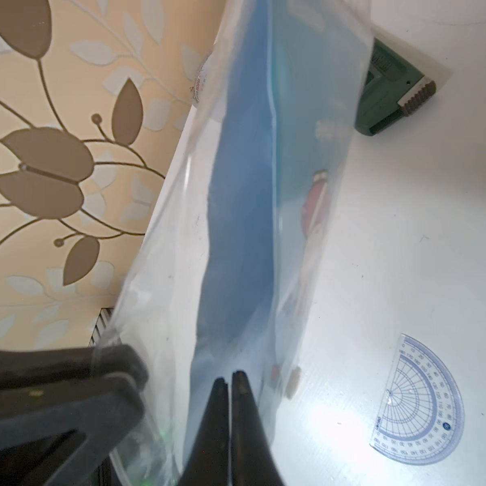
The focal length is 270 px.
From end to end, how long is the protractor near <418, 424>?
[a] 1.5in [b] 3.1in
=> [b]
